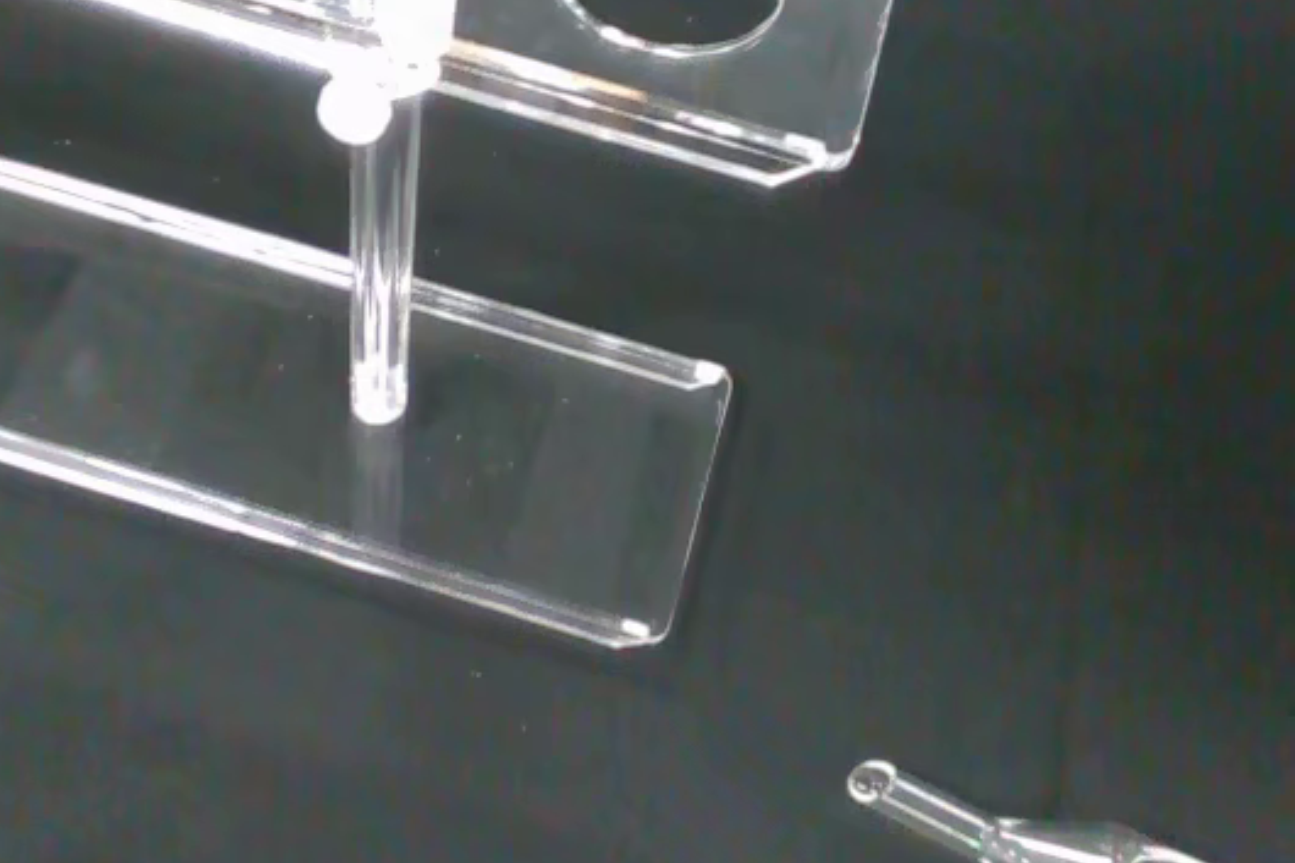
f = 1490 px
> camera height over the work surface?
The lens's height over the work surface is 0.374 meters.
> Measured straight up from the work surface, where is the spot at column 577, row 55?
Measured up from the work surface, the spot at column 577, row 55 is at 0.182 meters.
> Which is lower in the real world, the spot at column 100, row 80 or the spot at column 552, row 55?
The one that's lower is the spot at column 100, row 80.
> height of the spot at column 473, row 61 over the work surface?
Measured up from the work surface, the spot at column 473, row 61 is at 0.180 meters.
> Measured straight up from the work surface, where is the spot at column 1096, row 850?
Relative to the work surface, the height of the spot at column 1096, row 850 is 0.017 meters.
